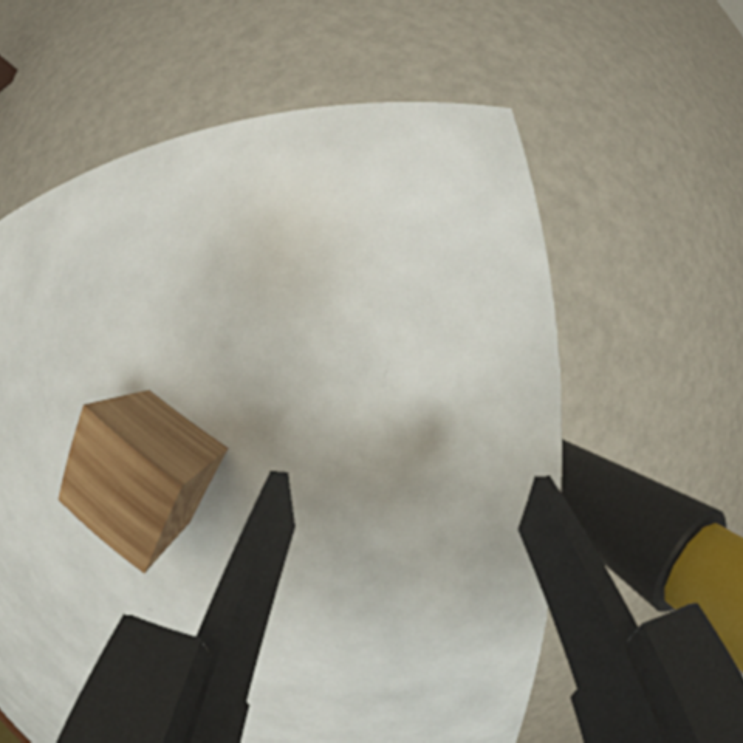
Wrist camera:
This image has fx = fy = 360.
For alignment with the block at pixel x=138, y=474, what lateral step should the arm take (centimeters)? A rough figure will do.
I'd say 10 cm to the left.

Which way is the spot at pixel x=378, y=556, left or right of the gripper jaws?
Confirmed: left.

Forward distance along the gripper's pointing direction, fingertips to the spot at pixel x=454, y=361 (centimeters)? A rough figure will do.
Close to 7 cm.

